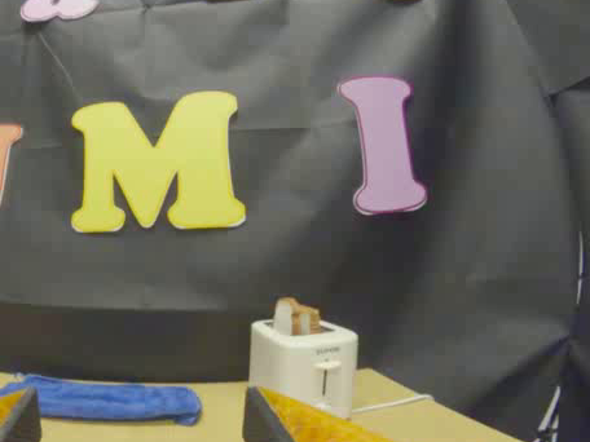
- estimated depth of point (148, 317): 70.6 centimeters
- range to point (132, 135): 76.9 centimeters
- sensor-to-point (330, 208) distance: 76.3 centimeters
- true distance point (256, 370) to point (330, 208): 34.6 centimeters
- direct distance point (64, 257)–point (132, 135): 31.7 centimeters
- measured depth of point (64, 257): 70.3 centimeters
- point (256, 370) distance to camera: 64.9 centimeters
